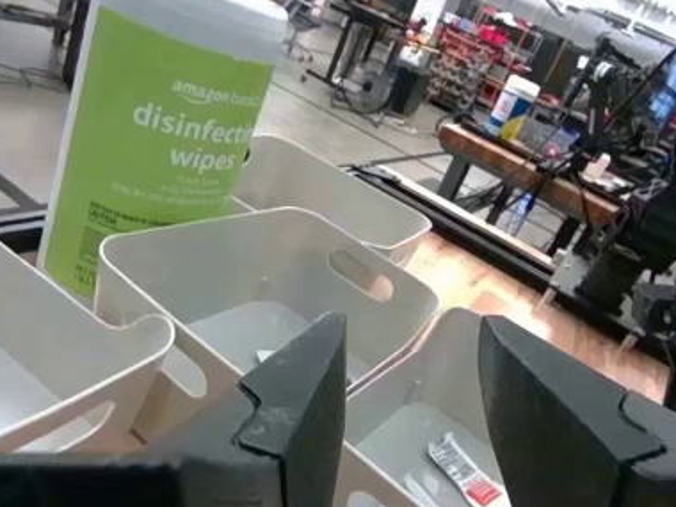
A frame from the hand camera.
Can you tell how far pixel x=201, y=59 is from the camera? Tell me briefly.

The depth is 11.9 in.

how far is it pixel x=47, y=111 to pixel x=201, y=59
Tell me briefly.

My estimate is 120.6 in.

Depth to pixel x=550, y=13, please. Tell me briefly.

Somewhere near 179.7 in.

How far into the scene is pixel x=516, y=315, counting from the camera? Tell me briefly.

Estimated at 25.3 in.

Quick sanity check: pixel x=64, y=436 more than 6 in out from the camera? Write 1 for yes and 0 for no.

1

